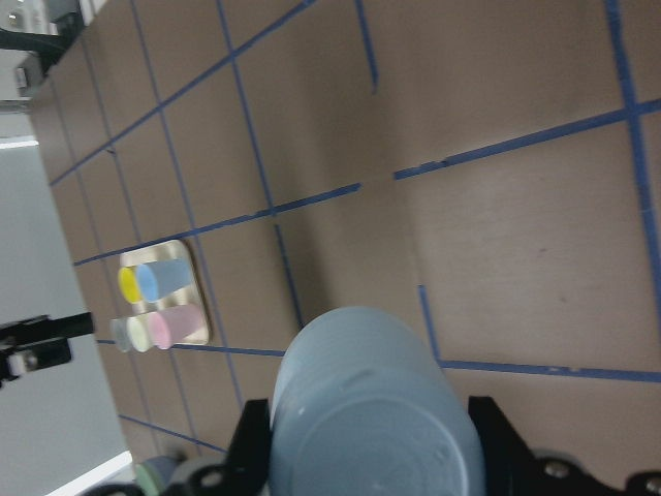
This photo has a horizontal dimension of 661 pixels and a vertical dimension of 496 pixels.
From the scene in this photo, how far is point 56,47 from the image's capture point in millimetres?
1234

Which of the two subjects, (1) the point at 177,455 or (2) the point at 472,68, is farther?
(1) the point at 177,455

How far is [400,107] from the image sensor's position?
54.7 centimetres

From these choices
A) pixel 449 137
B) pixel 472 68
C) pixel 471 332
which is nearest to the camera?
pixel 472 68

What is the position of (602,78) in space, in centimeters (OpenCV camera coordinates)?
(23.0, -14.5, 40.7)

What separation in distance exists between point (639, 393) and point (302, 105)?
505 millimetres

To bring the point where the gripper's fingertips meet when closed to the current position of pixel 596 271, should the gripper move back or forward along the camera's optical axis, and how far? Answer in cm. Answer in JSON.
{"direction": "forward", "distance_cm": 29.0}

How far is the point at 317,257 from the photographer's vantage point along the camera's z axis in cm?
70.0

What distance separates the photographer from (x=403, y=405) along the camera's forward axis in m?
0.130

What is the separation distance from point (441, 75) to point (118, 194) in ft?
2.767

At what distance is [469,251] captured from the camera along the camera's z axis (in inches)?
20.99

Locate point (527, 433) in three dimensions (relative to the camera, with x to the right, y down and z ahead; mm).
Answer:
(220, 209, 541)

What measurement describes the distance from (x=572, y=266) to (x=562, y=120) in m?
0.138

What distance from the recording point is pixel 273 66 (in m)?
0.664

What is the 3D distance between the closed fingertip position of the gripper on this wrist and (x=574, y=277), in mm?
378

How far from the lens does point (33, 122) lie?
4.423 feet

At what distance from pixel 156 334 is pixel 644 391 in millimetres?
803

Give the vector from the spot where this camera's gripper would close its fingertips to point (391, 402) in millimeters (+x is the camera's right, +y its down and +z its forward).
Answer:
(4, -16, -29)

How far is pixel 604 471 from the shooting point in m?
0.492

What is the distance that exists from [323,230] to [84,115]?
2.515 ft

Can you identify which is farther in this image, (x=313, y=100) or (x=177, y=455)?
(x=177, y=455)

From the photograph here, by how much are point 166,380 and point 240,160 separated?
0.666 metres

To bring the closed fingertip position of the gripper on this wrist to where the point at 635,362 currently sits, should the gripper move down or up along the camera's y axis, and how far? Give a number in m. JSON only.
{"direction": "down", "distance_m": 0.049}

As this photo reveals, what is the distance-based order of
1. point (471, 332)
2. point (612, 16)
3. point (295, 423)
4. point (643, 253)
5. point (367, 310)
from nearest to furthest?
1. point (295, 423)
2. point (367, 310)
3. point (612, 16)
4. point (643, 253)
5. point (471, 332)

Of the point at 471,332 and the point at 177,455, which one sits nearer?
the point at 471,332

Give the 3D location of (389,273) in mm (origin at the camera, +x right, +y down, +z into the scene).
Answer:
(73, 32, 616)

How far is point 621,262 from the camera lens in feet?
1.423
